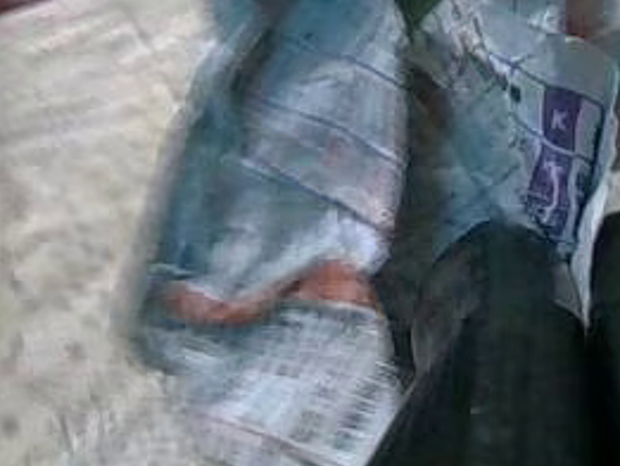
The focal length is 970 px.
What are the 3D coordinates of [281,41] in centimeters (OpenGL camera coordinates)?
(-0.4, 2.6, -13.6)

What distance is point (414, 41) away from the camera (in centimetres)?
12.5

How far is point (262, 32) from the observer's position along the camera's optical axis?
0.136 m

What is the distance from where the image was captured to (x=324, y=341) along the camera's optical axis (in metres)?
0.126

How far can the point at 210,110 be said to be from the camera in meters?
0.137

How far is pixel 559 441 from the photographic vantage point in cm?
6.2

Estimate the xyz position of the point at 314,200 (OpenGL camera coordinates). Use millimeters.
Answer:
(1, 4, -131)

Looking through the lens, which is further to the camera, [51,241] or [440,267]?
[51,241]

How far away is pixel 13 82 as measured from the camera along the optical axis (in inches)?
26.00

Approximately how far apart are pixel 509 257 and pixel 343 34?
0.052m

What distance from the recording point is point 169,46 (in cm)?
70.8

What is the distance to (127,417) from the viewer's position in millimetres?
338

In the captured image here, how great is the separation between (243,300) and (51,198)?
1.262 ft

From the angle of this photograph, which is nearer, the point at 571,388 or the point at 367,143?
the point at 571,388

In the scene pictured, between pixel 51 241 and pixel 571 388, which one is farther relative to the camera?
pixel 51 241

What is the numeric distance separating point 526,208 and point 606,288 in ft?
0.085

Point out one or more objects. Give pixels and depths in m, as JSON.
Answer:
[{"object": "crumpled blue-and-white plastic wrapper", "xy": [419, 84], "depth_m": 0.123}]

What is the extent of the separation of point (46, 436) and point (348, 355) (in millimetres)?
235
